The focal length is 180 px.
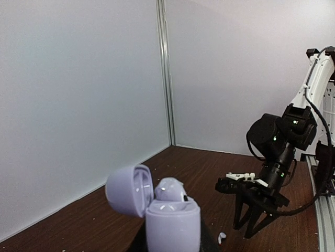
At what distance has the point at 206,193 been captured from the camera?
1.725ft

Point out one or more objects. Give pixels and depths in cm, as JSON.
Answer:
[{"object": "earbud", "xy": [221, 236], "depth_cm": 34.6}, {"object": "charging case", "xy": [173, 226], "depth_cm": 5.2}]

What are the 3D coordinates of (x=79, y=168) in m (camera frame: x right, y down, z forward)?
(-0.331, 0.132, 0.564)

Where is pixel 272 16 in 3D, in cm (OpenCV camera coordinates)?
(44.1, -50.2, 57.4)

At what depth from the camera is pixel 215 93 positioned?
83.7cm

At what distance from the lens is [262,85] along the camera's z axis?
2.286 feet

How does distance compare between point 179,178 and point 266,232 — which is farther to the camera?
point 179,178

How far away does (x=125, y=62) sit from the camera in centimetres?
70.8

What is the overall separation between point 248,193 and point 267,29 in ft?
2.300

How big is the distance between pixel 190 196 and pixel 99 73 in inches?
21.46

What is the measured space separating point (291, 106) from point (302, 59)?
44.7cm

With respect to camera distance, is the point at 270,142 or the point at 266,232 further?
the point at 266,232

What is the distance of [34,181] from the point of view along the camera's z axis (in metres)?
0.421

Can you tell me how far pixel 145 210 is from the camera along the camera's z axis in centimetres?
6.1

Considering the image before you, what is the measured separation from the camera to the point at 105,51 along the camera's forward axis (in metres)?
0.614

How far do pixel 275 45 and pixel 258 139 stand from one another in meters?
0.589

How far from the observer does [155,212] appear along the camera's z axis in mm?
56
